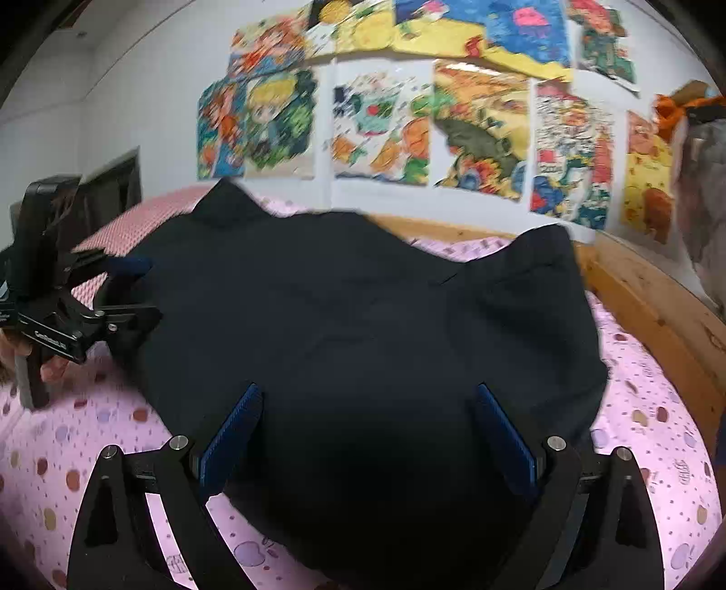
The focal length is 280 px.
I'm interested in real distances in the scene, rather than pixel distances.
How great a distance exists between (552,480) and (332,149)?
805mm

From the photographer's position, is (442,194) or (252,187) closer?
(442,194)

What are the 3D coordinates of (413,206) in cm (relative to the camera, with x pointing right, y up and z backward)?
(12.3, 26.1, -70.5)

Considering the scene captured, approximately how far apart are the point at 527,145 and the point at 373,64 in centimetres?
44.6

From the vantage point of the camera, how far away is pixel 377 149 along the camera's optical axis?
2.160ft

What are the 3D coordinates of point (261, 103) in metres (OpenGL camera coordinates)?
(-0.321, 0.619, -0.656)

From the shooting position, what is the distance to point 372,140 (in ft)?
2.131

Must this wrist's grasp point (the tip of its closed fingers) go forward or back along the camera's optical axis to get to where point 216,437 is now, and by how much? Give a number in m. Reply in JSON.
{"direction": "back", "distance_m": 0.057}

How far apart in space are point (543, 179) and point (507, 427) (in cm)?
73.1

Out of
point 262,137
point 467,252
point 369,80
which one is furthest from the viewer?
point 262,137

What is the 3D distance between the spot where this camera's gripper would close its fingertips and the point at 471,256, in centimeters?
40.2

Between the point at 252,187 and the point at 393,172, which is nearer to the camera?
the point at 393,172

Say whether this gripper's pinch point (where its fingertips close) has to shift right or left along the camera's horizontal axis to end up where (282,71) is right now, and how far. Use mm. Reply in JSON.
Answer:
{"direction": "left", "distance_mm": 249}

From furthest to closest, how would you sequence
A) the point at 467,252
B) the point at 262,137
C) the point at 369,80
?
the point at 262,137 → the point at 369,80 → the point at 467,252

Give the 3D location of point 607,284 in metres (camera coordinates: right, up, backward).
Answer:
(0.540, 0.049, -0.457)

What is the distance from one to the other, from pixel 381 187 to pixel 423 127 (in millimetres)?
199

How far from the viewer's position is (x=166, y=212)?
1.383ft

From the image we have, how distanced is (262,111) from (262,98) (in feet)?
0.154

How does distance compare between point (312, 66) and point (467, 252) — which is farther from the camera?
point (312, 66)

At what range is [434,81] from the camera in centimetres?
52.7

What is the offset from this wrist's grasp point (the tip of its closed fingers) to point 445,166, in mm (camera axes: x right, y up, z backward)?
(199, 389, -504)

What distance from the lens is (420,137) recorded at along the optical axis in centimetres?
61.4

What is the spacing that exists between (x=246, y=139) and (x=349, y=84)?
14.51 inches

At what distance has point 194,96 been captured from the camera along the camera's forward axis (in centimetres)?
67.5

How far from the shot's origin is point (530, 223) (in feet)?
2.061

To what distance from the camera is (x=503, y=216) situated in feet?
2.117

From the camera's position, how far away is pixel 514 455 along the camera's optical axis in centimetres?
7.0
